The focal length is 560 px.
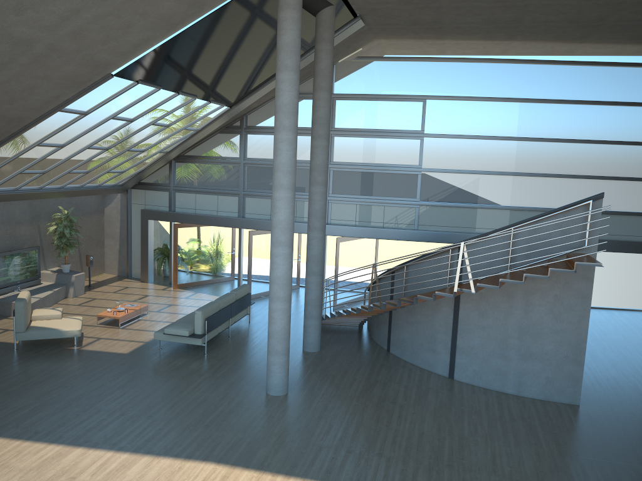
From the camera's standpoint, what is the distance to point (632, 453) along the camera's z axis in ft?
26.1

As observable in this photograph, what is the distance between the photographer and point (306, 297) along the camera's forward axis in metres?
11.5

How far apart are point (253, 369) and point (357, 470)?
3.79 meters

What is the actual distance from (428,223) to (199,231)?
6944 mm

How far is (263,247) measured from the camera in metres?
15.9

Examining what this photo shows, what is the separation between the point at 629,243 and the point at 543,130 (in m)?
3.62

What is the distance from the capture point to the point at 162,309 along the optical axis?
14332 millimetres

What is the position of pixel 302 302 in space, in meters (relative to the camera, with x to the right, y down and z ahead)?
(-0.52, 1.75, 15.73)

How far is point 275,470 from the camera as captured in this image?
279 inches

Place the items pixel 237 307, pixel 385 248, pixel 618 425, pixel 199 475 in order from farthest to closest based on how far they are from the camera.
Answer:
1. pixel 385 248
2. pixel 237 307
3. pixel 618 425
4. pixel 199 475

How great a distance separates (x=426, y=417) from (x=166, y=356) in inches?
207

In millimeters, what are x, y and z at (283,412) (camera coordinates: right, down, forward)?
(-588, 2711, 8759)

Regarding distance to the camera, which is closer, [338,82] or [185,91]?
[185,91]

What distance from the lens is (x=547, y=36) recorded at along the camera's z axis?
1318 centimetres

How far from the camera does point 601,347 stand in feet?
41.8

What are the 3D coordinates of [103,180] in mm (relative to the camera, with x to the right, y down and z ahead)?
(-6025, -1678, 15421)

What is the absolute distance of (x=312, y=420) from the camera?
28.0ft

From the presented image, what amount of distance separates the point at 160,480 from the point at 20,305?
581 cm

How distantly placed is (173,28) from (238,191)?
737 cm

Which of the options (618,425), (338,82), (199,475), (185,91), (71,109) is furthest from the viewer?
(338,82)

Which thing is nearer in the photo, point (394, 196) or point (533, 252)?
point (533, 252)

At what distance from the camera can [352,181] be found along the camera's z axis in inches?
591
